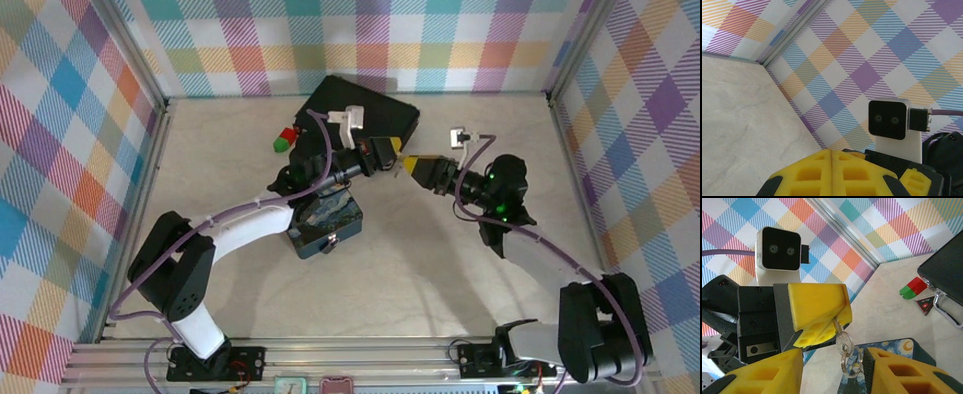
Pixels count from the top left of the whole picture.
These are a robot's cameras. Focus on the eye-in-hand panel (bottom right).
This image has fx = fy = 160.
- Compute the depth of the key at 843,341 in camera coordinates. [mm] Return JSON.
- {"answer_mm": 108}
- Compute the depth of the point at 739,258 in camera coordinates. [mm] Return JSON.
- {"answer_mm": 696}
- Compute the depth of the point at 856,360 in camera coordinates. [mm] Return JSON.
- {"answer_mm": 371}
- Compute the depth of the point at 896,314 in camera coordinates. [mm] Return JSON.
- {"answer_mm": 490}
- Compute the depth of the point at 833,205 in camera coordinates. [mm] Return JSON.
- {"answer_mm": 743}
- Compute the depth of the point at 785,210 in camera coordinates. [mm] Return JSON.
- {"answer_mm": 751}
